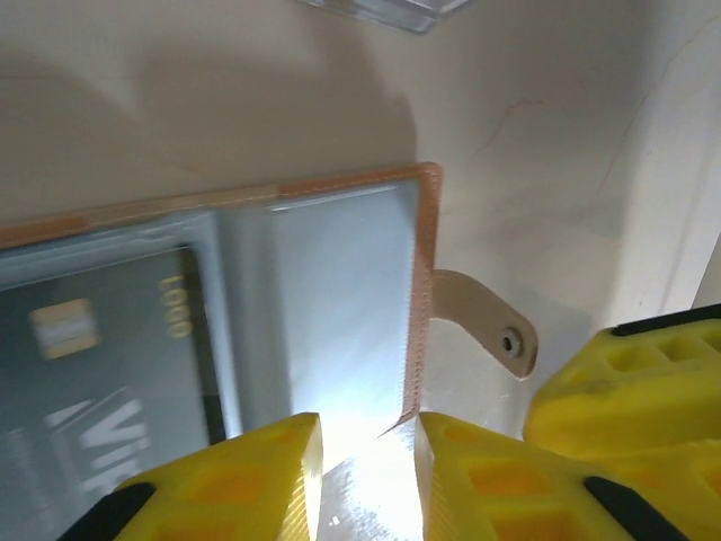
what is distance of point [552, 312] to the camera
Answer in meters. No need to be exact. 0.25 m
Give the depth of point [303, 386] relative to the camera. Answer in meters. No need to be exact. 0.13 m
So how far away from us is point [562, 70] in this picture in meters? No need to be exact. 0.18 m
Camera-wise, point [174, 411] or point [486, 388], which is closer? Point [174, 411]
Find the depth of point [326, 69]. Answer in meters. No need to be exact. 0.11 m
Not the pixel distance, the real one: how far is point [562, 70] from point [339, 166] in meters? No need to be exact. 0.11 m
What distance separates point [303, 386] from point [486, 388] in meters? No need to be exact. 0.13 m
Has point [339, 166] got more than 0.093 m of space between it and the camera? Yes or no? Yes
